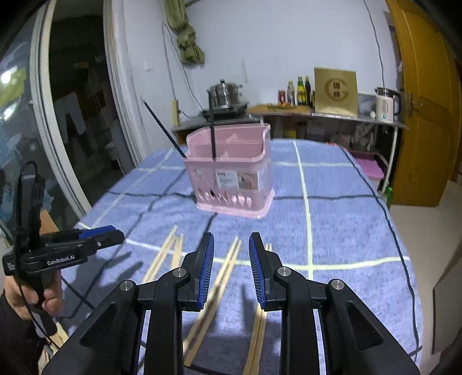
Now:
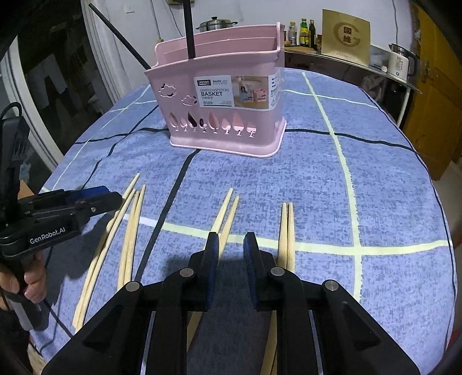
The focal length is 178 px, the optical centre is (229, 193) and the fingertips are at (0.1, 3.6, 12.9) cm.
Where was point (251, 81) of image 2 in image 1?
[248, 175]
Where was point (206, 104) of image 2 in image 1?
[222, 186]
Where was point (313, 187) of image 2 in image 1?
[285, 234]
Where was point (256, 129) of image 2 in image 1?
[252, 202]
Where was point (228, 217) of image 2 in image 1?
[235, 251]
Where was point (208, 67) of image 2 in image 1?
[224, 165]
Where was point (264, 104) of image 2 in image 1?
[256, 188]
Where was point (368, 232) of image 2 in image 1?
[318, 257]
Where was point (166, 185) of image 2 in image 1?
[197, 234]
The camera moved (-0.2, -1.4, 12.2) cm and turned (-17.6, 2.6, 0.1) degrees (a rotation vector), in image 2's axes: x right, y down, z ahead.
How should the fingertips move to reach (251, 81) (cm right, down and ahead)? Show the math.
Match in image 1: (248, 175)
Lens distortion: too large to triangulate
Depth: about 12.6 cm
Right of the camera: about 1.8 cm
Down from the camera: about -9.3 cm
From the fingertips = (right, down, depth) - fingertips = (1.8, -9.3, 12.6) - (0.1, 3.6, 12.9) = (1.7, -12.9, -0.3) cm
Would closing now pinch that exact spot? no
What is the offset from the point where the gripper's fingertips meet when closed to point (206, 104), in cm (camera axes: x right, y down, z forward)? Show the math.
Match in image 1: (222, 186)
Lens distortion: too large to triangulate
Depth: about 16.1 cm
Right of the camera: about -2.4 cm
Down from the camera: about -8.9 cm
From the fingertips = (right, down, depth) - fingertips = (-2.4, -8.9, 16.1) - (0.1, 3.6, 12.9) = (-2.5, -12.5, 3.2) cm
Would closing now pinch that exact spot? no
